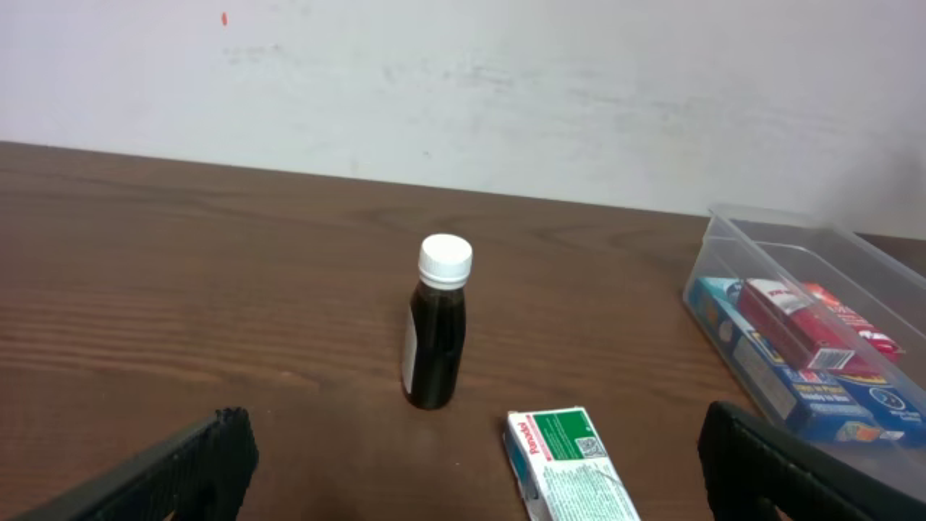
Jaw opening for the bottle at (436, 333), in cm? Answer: The bottle at (436, 333) has a width of 3.5 centimeters.
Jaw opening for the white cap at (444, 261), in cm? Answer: The white cap at (444, 261) has a width of 2.8 centimeters.
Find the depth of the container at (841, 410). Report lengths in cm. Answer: Relative to the camera, the container at (841, 410) sits at a depth of 31.6 centimeters.
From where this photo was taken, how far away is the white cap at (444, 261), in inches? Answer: Along the camera's viewing axis, the white cap at (444, 261) is 10.2 inches out.
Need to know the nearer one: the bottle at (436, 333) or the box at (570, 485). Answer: Comparing the bottle at (436, 333) with the box at (570, 485), the nearer to the camera is the box.
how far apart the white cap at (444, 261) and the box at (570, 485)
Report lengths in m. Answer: The vector from the white cap at (444, 261) to the box at (570, 485) has a length of 0.134 meters.
